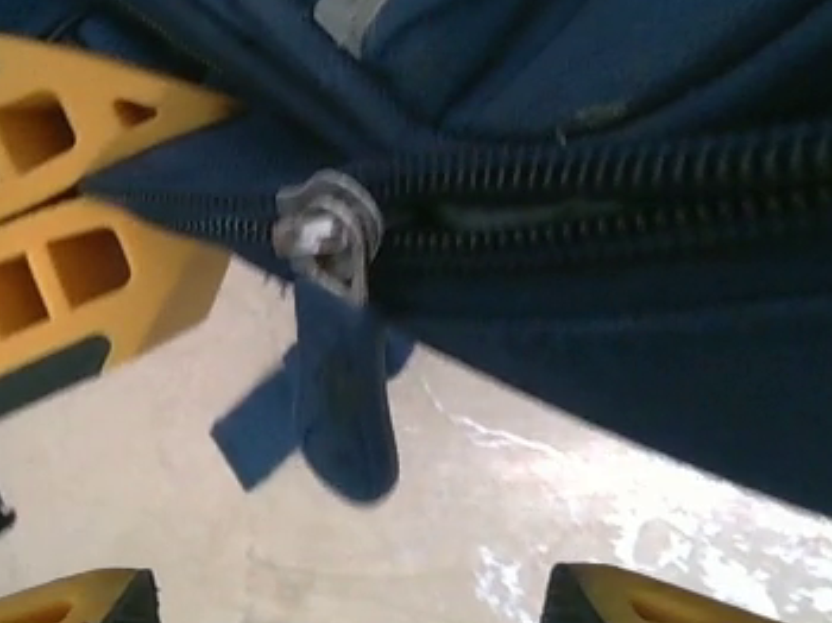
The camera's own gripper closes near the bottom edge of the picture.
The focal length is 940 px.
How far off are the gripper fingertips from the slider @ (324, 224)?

approx. 1.5 inches

